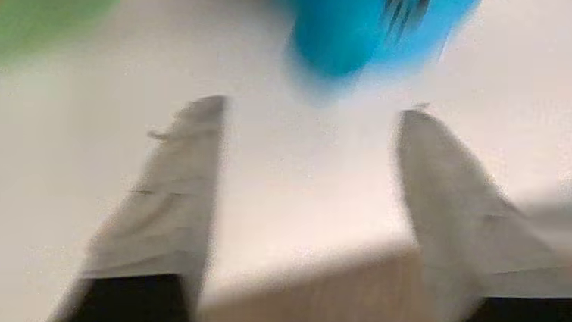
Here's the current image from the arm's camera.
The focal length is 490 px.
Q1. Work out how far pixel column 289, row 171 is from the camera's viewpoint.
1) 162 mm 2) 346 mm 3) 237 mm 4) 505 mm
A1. 3

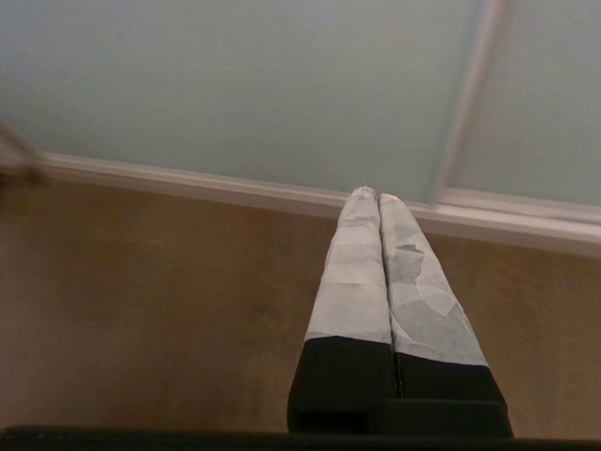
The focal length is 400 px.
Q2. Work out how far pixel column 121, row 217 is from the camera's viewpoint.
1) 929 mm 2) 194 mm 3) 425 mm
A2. 1

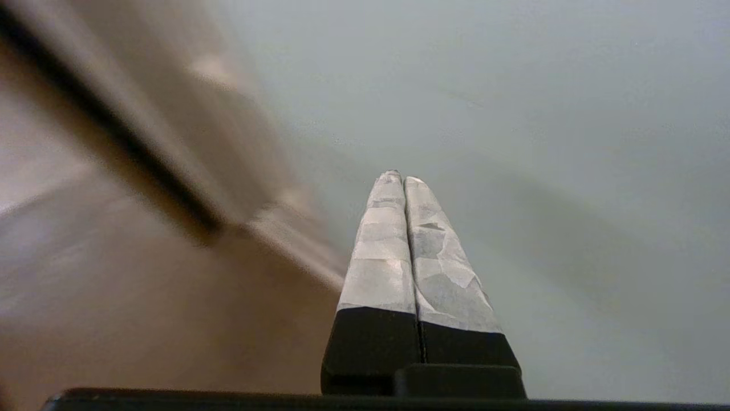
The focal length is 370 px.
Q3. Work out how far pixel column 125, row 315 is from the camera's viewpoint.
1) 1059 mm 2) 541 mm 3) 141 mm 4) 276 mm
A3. 1

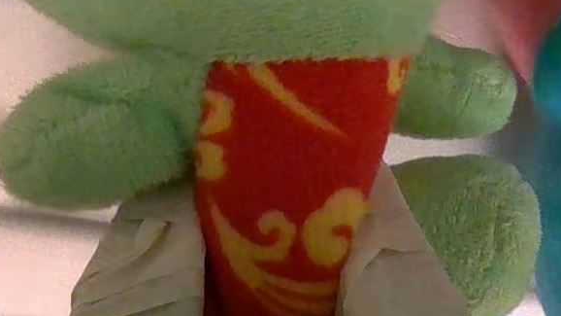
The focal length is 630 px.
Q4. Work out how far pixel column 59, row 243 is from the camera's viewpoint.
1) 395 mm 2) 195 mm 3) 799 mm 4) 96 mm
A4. 2

